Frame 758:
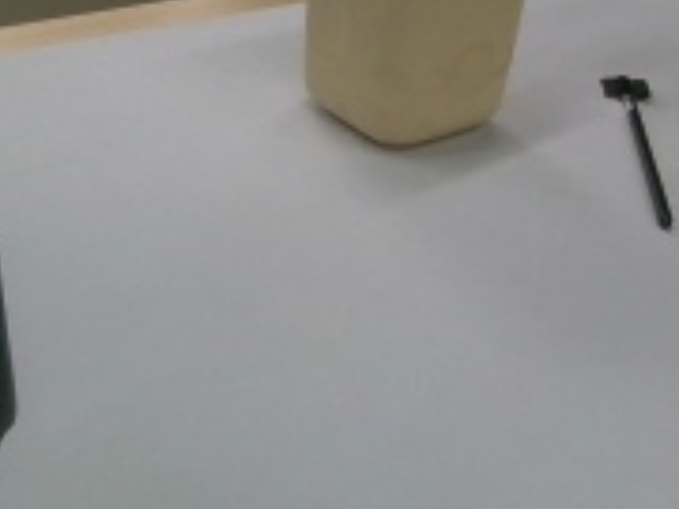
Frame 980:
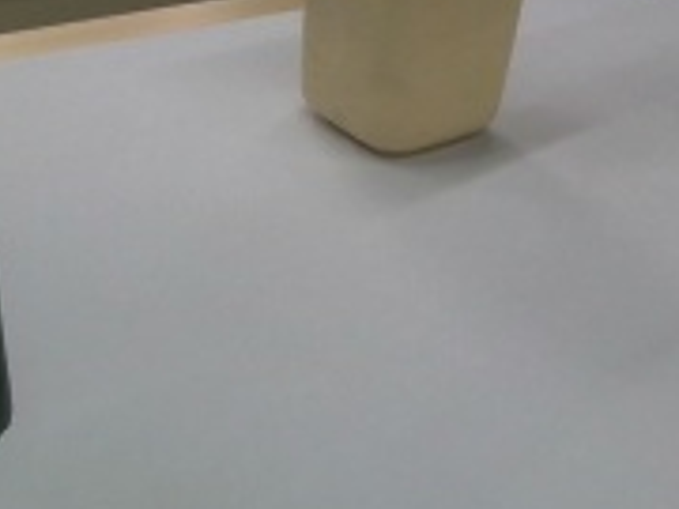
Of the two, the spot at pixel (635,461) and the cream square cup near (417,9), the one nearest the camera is the spot at pixel (635,461).
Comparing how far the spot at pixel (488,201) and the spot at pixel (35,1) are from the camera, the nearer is the spot at pixel (488,201).
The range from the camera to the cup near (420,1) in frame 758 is 34.1 cm.
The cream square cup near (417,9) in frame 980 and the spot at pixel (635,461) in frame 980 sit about 19.8 cm from each other.
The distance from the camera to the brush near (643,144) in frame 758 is 41.0 cm.
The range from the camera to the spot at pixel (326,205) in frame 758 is 34.3 cm.
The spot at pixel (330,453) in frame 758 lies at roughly 23.2 cm from the camera.
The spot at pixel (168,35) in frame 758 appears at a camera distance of 48.8 cm.
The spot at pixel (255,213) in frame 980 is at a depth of 33.8 cm.
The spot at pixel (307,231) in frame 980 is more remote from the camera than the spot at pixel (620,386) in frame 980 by 5.9 cm.
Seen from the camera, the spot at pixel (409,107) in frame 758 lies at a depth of 37.1 cm.
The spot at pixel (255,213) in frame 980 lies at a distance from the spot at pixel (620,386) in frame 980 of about 15.5 cm.
